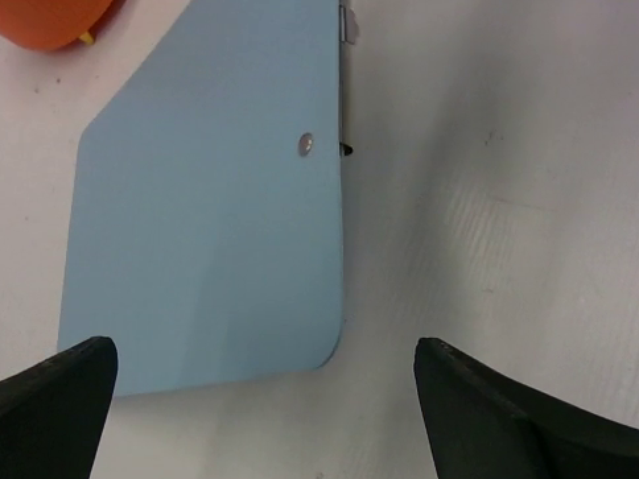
Query: Give me the fingertip distance to the orange cup near <40, 9>.
Result: roughly 15.2in
Query: How far left or right of the fingertips is the blue board near <161, 181>?
Result: 2.9in to the left
